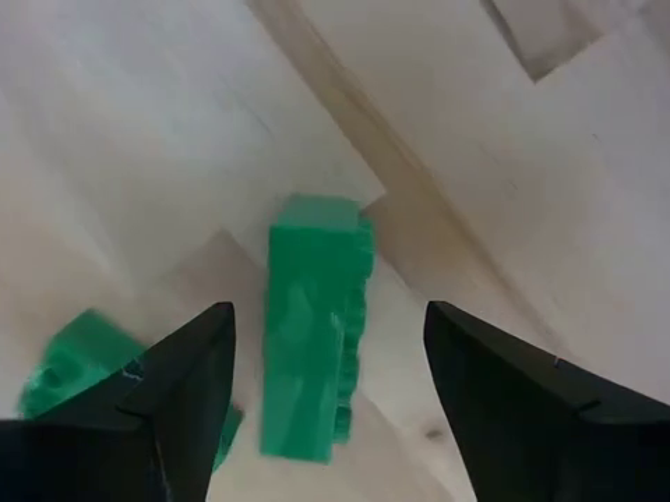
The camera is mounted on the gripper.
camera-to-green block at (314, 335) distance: 11 cm.
